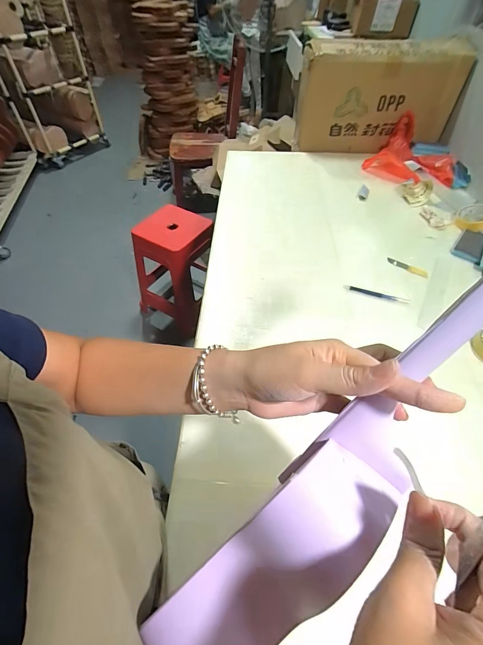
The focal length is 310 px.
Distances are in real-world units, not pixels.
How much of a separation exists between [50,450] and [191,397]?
106mm

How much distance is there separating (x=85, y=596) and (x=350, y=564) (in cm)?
14.9

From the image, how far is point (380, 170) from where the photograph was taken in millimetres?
1019

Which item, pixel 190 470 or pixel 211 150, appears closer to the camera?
pixel 190 470

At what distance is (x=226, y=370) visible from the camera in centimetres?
22.6

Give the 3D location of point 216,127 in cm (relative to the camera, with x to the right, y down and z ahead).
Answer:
(-20.7, -156.1, 248.1)

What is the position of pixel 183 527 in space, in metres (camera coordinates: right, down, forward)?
(-0.078, 0.275, 0.403)

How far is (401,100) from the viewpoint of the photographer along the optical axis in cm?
102.7

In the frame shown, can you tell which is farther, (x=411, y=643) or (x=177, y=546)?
(x=177, y=546)

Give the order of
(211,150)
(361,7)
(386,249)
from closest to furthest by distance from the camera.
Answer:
(386,249)
(361,7)
(211,150)

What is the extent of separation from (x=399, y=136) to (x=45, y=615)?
1.363 metres

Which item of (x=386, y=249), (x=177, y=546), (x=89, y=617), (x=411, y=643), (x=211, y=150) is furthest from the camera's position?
(x=211, y=150)

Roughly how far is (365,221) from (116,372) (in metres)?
0.808

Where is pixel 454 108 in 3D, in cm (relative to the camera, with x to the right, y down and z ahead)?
(70.4, -70.7, 103.9)

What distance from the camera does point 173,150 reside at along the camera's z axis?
1985 mm

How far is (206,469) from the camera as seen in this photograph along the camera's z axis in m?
0.461

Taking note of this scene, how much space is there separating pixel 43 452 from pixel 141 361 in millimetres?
111

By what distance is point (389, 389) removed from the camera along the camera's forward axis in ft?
0.607

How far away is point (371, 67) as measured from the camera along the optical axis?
3.259 ft

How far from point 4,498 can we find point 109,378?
14.4 centimetres

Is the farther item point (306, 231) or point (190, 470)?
point (306, 231)

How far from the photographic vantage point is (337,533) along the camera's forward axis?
18.2 cm

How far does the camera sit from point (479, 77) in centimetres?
94.6
